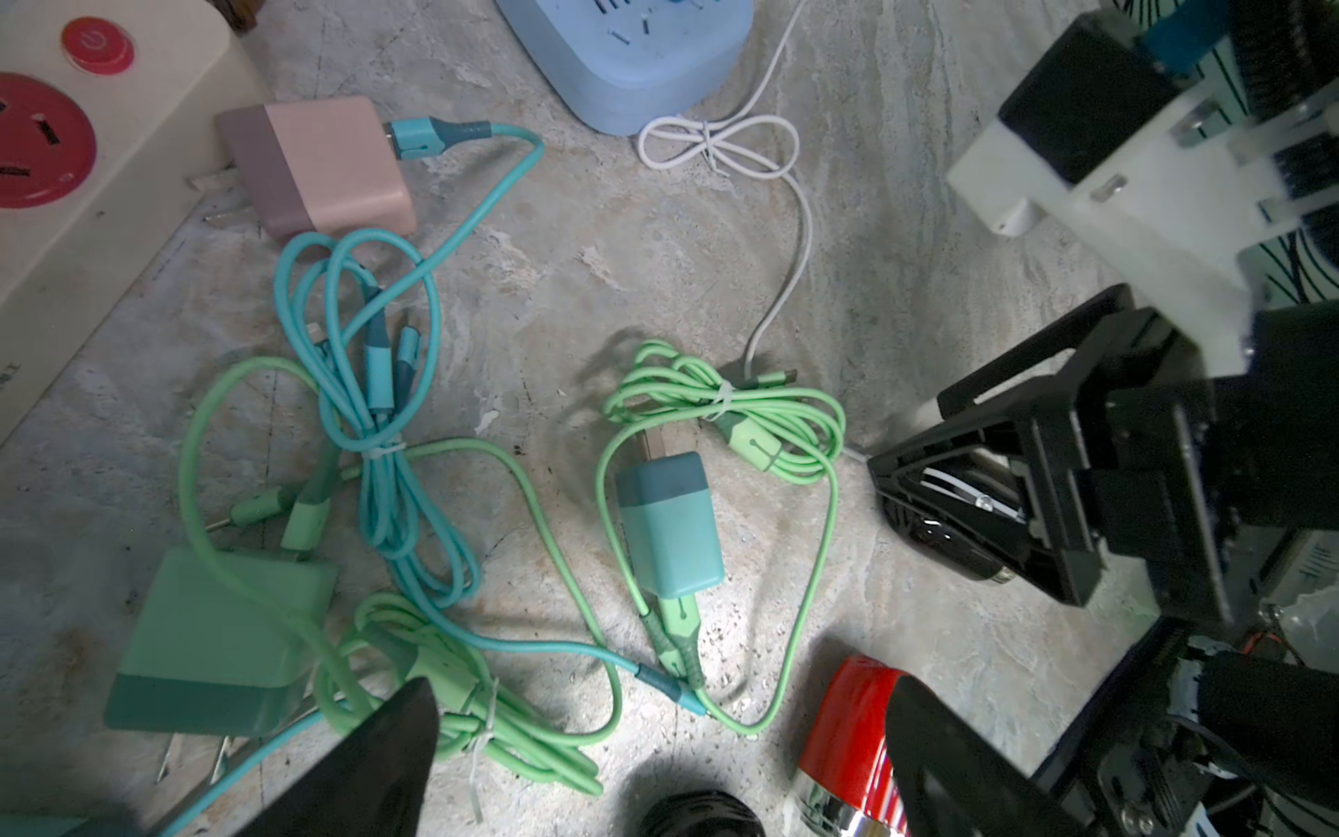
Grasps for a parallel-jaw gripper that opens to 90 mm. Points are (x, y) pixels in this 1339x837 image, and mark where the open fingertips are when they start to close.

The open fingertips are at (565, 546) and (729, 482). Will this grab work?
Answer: Yes

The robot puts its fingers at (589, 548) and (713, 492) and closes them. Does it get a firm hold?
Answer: Yes

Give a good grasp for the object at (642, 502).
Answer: [[598, 596], [706, 448]]

